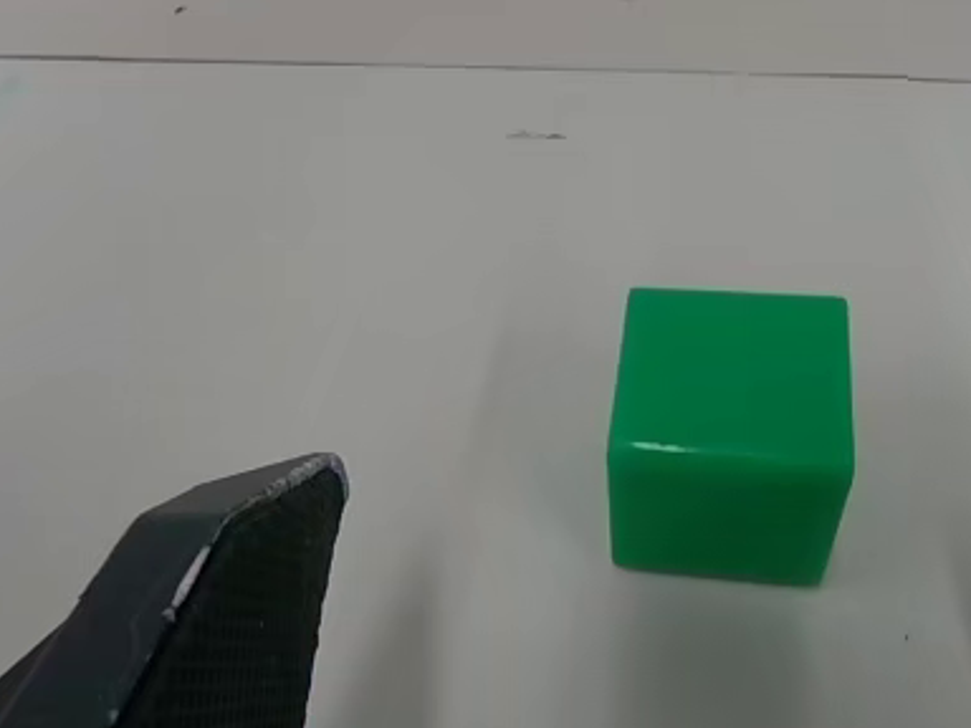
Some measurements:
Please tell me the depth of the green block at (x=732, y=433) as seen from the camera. approximately 11.4 cm
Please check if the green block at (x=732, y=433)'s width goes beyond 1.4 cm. yes
